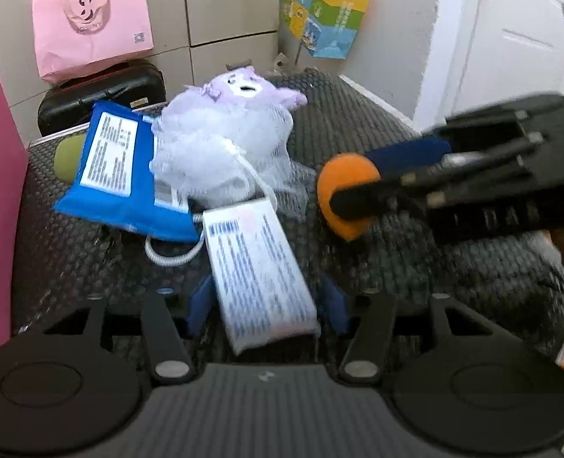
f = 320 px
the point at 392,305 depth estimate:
9.2 centimetres
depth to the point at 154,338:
7.1 centimetres
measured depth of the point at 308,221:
19.8 centimetres
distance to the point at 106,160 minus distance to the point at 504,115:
3.1 centimetres
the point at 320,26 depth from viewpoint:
65.5 centimetres
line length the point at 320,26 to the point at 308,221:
66.5 centimetres
